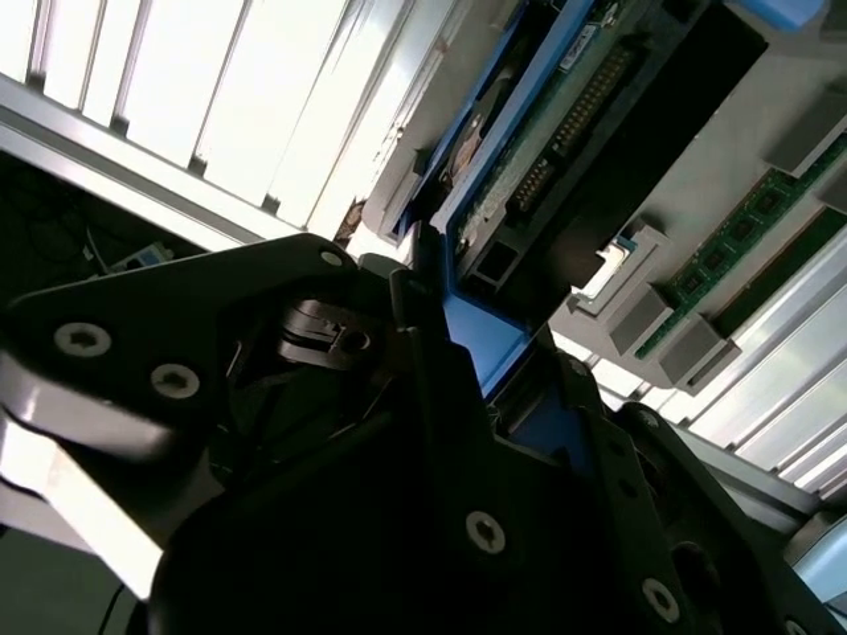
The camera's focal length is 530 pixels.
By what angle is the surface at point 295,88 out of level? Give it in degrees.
0
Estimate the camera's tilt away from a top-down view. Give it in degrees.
29
